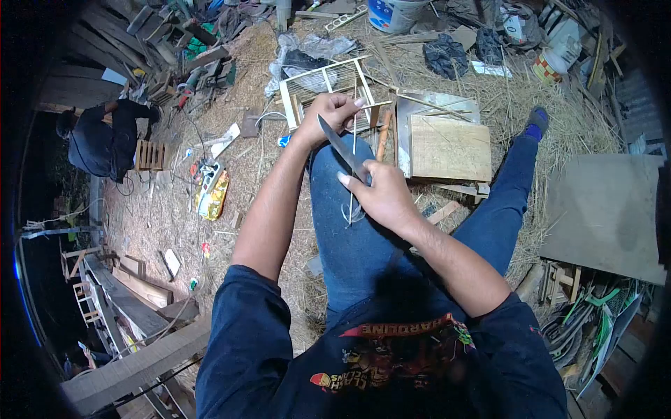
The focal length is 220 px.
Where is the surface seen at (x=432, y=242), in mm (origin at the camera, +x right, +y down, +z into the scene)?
(125, 38, 286)

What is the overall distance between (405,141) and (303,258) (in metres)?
0.634

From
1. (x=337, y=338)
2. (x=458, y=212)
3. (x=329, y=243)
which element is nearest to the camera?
(x=337, y=338)

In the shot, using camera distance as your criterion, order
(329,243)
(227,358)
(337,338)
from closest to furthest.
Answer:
(227,358) → (337,338) → (329,243)

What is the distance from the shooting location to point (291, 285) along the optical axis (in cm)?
93.3

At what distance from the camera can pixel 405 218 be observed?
0.292m

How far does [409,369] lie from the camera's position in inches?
8.75

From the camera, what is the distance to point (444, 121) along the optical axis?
578 mm

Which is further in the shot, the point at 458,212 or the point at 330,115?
the point at 458,212

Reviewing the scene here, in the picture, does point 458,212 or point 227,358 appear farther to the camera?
point 458,212

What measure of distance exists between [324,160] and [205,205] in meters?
0.984

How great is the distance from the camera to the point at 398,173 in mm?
309

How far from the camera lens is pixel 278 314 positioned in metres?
0.278

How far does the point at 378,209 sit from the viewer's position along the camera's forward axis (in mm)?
303

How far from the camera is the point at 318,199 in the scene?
0.393 metres

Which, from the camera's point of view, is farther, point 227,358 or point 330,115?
point 330,115

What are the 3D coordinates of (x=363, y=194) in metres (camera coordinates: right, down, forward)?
(0.029, -0.031, 0.314)

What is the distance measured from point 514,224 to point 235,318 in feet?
2.263

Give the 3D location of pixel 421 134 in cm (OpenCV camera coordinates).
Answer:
(23.2, -24.3, 58.5)

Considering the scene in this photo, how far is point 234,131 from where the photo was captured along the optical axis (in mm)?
959

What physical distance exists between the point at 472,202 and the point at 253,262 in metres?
0.814

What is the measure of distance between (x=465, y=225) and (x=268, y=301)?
540 mm

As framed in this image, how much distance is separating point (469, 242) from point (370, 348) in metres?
0.403
